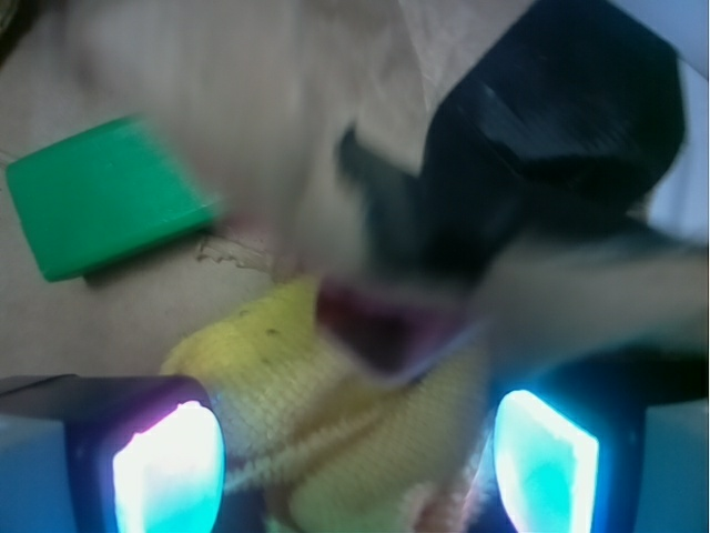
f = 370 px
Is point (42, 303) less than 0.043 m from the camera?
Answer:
No
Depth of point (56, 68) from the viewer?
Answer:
0.090 m
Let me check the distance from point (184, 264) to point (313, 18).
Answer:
0.075 m
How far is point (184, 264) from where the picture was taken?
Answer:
0.096 m
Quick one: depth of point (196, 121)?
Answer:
0.095 m
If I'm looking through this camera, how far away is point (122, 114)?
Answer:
0.093 m
